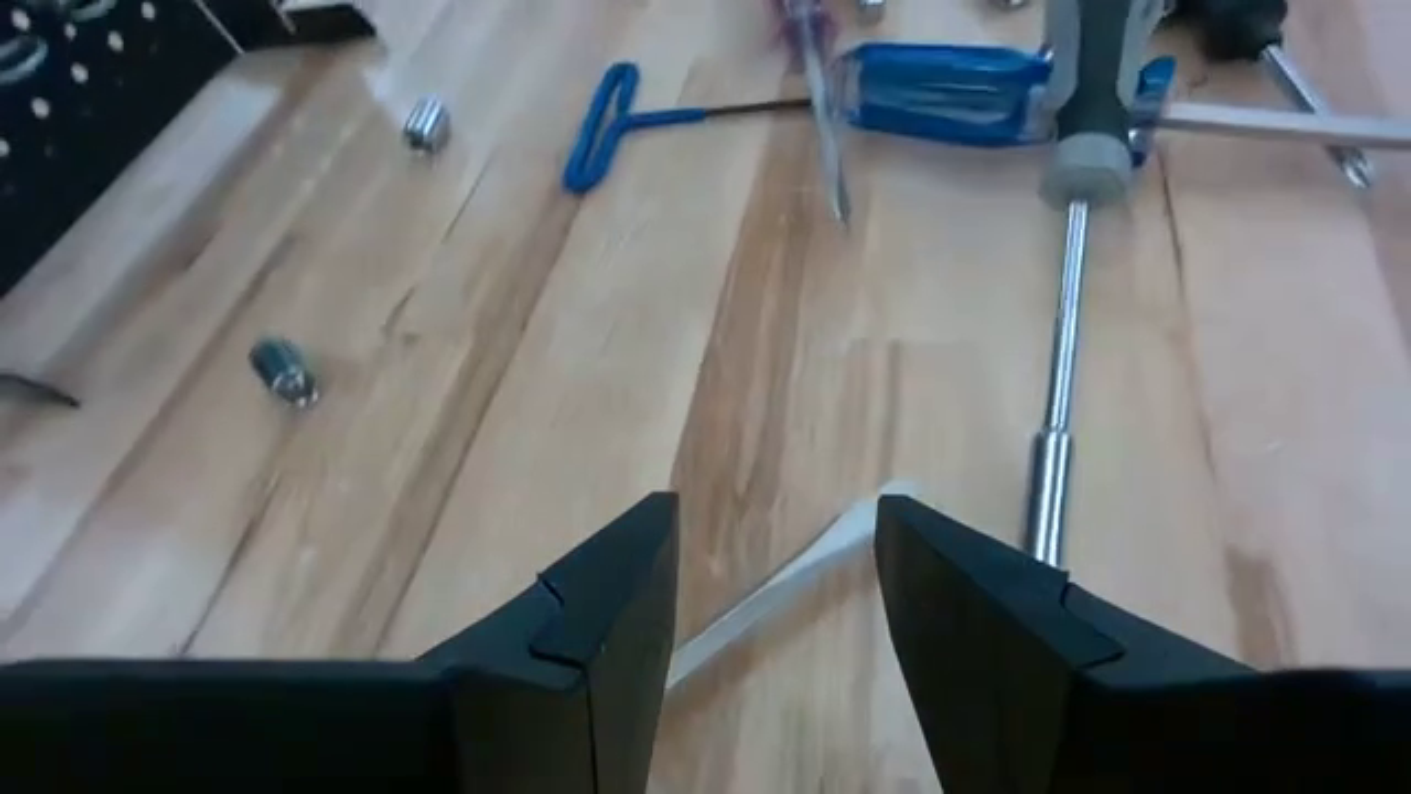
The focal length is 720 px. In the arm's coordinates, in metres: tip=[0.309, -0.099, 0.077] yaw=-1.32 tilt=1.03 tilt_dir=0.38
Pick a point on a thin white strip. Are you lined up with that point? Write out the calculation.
Thin white strip: pixel (794, 578)
Where the gripper would land, going straight down: (821, 675)
Error right in the picture ≈ -0.004 m
Error up in the picture ≈ 0.024 m
Picture right, in the arm's axes = (cos(yaw), sin(yaw)) = (cos(-1.32), sin(-1.32)) = (0.248, -0.969)
Picture up, in the arm's axes = (-sin(yaw), cos(yaw)) = (0.969, 0.248)
Move = error right * picture right + error up * picture up = -0.004 * (0.248, -0.969) + 0.024 * (0.969, 0.248) = (0.022, 0.010) m
New position = tip + move = (0.309, -0.099) + (0.022, 0.010) = (0.331, -0.089) m
Length of the move = sqrt(0.022^2 + 0.010^2) = 0.024 m
Lined up (within 0.02 m)? 0.024 >= 0.02, so no
